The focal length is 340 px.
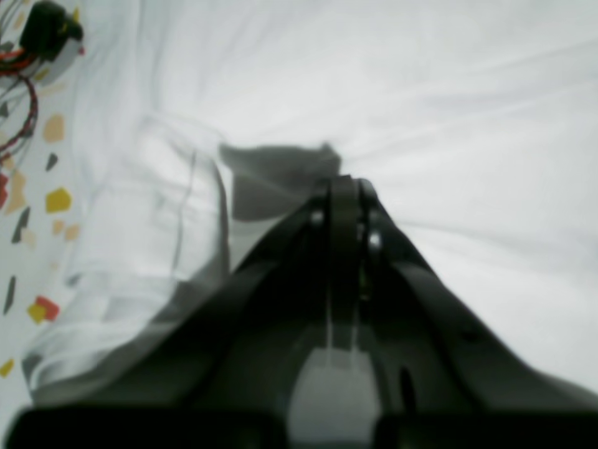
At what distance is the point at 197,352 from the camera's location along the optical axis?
2.37 inches

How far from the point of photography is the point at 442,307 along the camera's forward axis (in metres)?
0.07

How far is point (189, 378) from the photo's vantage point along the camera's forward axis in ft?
0.18

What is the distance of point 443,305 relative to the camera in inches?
2.62
